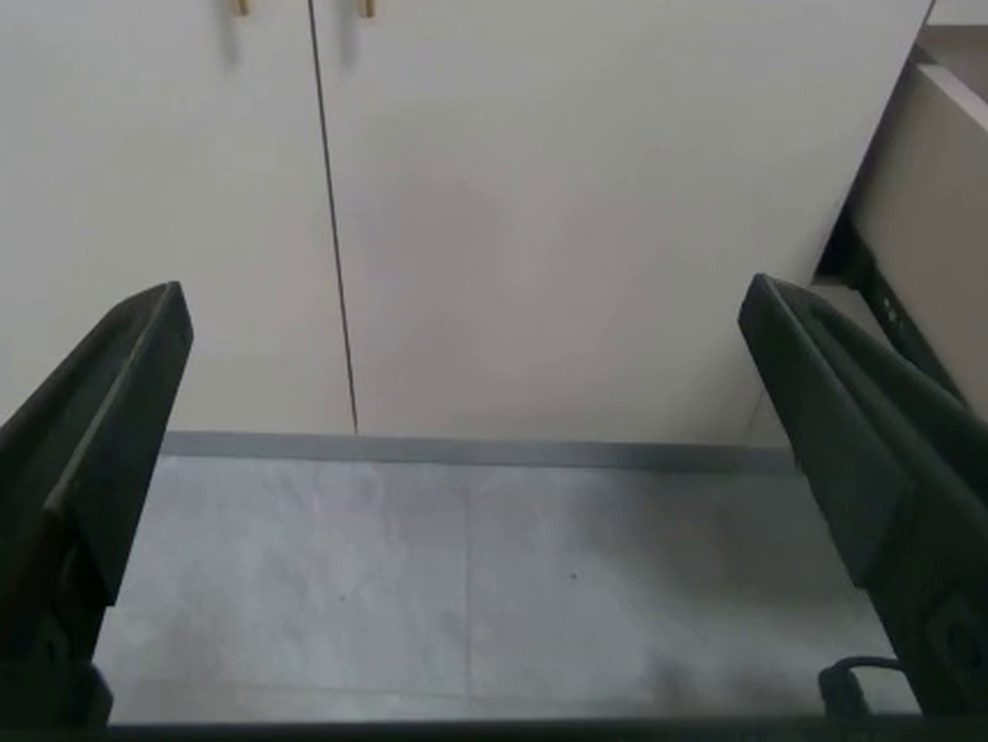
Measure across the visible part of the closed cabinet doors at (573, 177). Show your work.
Real size ≈ 40.4 cm
Endpoints: (332, 177), (850, 177)
Size in pixels = 850 - 332 = 518 px
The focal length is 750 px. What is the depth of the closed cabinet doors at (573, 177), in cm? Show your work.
Depth = focal length · real size / size in pixels = 750 · 40.4 / 518 = 58.5 cm
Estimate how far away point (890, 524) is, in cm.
8.5
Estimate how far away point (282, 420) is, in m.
0.803
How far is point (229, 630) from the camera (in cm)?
77.2
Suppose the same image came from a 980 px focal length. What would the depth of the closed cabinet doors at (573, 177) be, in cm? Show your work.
Depth = focal length · real size / size in pixels = 980 · 40.4 / 518 = 76.4 cm
